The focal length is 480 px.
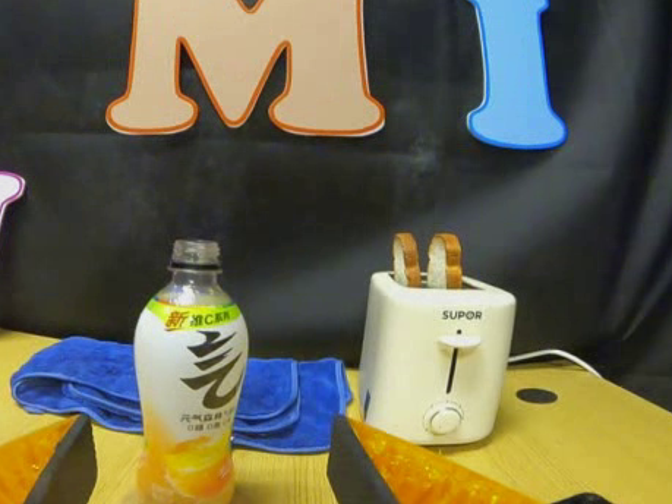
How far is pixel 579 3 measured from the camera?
0.607m

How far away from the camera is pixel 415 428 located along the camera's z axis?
1.274ft

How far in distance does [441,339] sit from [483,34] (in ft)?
1.620

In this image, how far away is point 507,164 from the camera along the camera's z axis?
62.0 cm

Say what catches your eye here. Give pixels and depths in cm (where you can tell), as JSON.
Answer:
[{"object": "wooden table", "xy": [649, 459]}, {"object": "folded blue towel", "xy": [280, 388], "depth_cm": 46.2}, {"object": "white toaster", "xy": [438, 349], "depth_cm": 38.3}, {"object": "water bottle", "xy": [191, 388]}]

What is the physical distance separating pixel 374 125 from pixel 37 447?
56.7 cm

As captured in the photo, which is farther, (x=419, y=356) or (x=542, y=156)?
(x=542, y=156)

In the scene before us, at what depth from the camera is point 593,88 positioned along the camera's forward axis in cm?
61.8

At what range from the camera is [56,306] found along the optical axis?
590mm

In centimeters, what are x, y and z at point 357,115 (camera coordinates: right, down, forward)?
(3.4, -19.8, 59.0)

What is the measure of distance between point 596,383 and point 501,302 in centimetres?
33.7

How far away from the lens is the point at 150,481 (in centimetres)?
22.7

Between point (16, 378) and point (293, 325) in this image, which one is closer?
point (16, 378)

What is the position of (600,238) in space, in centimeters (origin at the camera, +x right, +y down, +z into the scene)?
(40.8, -1.6, 63.8)

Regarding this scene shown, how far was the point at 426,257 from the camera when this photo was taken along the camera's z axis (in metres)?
0.617

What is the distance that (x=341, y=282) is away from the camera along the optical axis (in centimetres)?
61.9

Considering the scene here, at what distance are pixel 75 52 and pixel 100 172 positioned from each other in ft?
0.676
